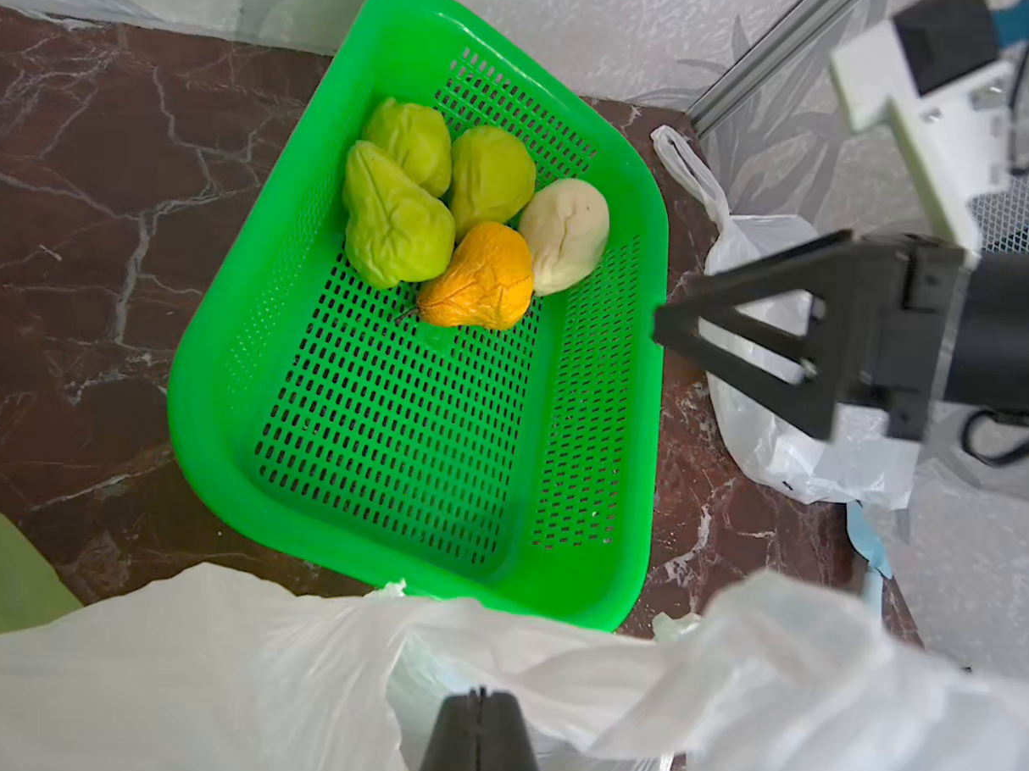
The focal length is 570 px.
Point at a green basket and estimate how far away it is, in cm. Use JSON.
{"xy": [436, 458], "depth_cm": 39.0}
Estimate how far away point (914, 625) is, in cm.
70.9
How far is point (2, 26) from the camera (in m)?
0.34
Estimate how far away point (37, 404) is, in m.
0.29
